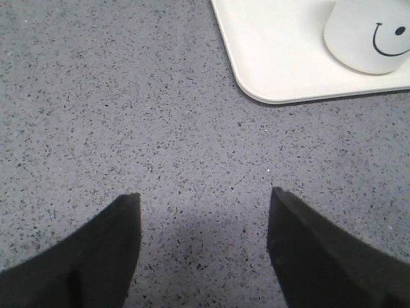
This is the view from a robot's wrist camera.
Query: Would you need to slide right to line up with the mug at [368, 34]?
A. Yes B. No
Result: A
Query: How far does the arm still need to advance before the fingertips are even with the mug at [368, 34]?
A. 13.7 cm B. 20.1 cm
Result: B
